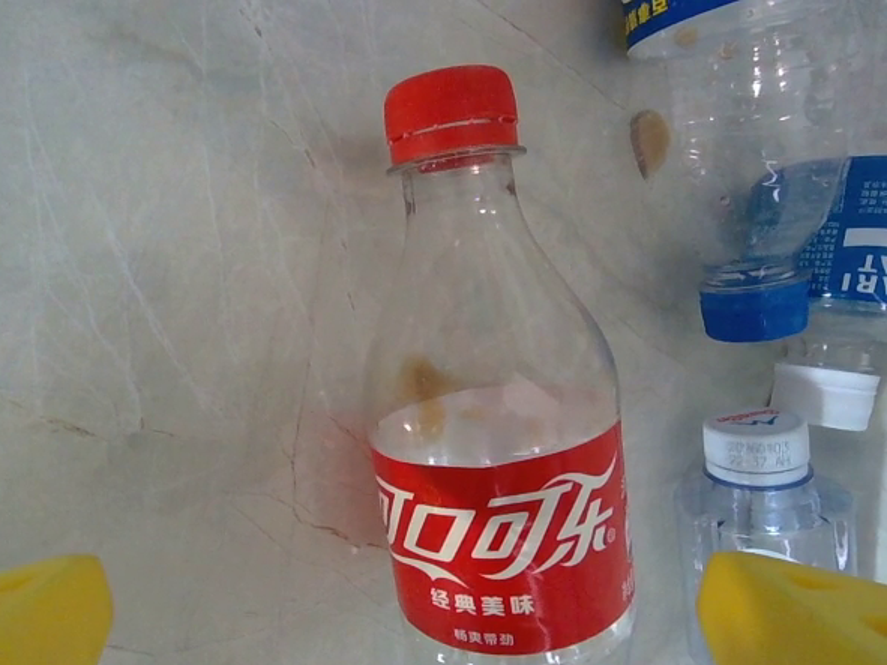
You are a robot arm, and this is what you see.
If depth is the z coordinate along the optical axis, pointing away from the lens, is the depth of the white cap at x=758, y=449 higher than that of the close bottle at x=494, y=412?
yes
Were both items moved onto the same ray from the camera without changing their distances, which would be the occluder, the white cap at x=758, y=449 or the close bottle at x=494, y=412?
the close bottle
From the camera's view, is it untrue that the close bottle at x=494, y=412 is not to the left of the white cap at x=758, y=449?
yes
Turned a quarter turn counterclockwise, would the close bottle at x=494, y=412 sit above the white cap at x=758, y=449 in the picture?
no
